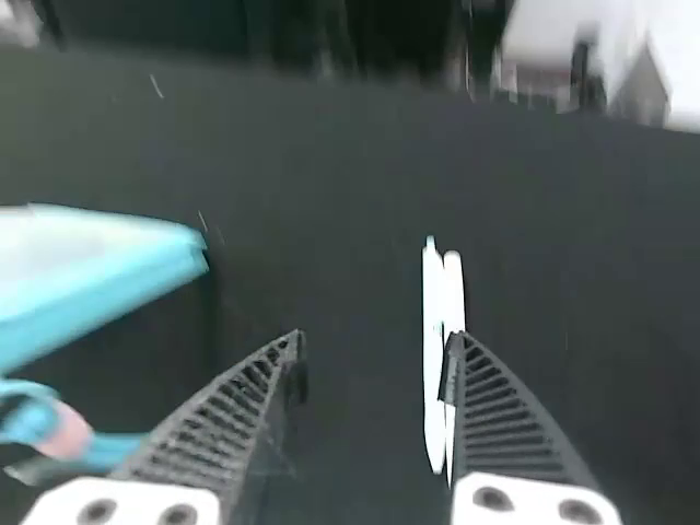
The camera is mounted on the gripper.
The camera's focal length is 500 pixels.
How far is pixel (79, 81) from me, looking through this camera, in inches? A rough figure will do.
About 16 in.
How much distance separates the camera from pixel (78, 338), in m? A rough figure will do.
About 0.29 m.
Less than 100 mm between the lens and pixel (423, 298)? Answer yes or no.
No.
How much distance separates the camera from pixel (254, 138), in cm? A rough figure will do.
About 36 cm.
